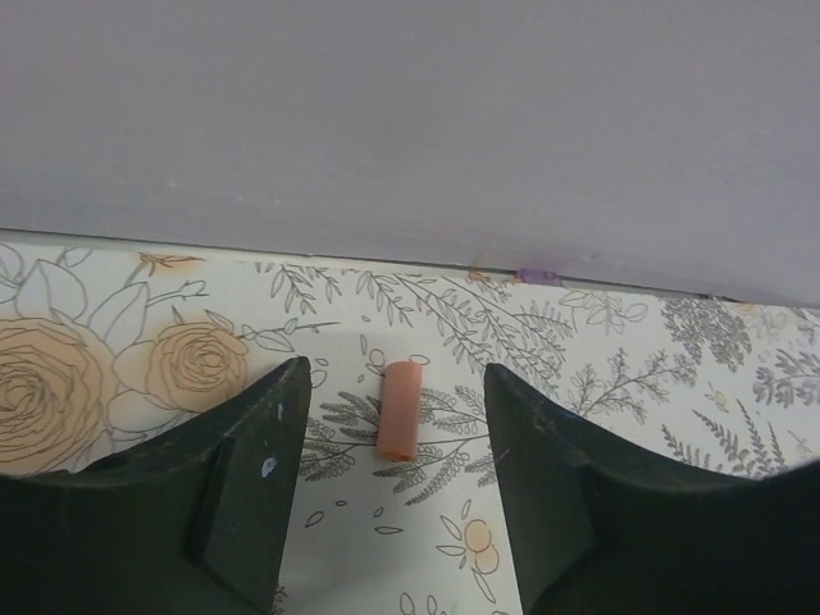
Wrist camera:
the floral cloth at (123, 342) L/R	left
